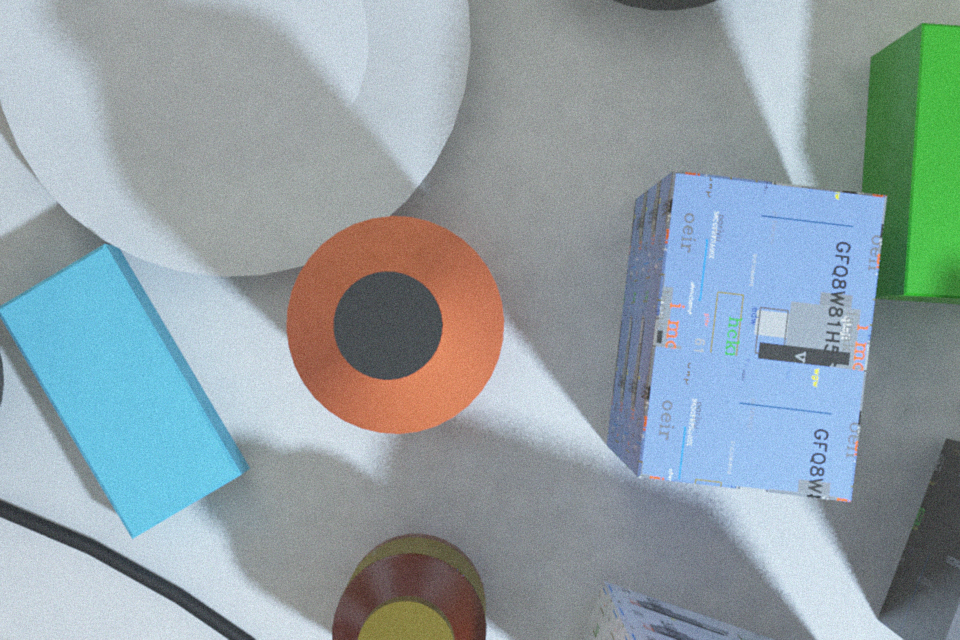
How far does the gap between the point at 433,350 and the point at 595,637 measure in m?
0.176

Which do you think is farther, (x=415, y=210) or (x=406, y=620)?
(x=415, y=210)

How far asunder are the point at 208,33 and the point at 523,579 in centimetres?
22.4

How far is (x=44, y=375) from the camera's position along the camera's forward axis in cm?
75.5

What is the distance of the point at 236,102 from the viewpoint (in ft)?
2.568

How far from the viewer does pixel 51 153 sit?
0.770 metres

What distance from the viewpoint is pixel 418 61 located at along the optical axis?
774 mm

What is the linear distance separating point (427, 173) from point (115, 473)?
0.489 feet

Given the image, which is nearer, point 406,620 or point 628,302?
point 406,620

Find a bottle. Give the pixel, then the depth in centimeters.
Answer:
[395, 324], 60.7 centimeters

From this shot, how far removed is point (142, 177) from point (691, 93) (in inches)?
7.76

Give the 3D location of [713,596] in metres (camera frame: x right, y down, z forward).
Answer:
(0.083, 0.099, 0.787)

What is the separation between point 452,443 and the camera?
2.582 ft

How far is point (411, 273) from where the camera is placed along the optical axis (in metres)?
0.632

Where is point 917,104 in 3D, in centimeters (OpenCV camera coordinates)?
(13.8, -6.8, 69.5)

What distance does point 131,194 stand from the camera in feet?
2.541

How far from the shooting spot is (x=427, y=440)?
787 millimetres

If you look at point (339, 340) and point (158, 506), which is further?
point (158, 506)
